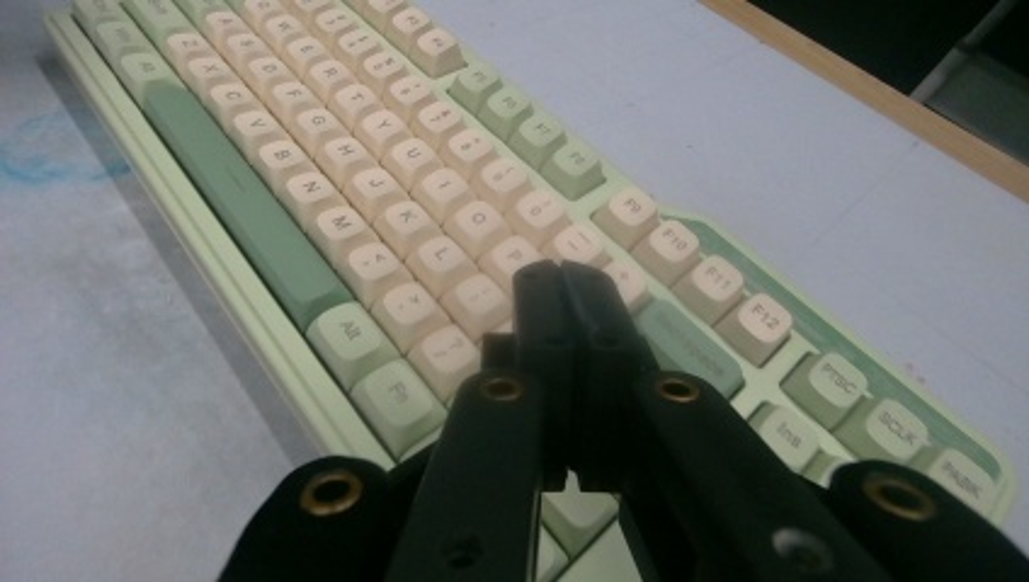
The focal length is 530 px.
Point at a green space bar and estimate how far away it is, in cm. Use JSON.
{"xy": [297, 275], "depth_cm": 15.6}
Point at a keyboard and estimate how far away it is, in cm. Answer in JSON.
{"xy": [365, 178], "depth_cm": 18.1}
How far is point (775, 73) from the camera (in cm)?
34.3
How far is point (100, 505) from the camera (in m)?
0.14
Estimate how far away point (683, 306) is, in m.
0.17
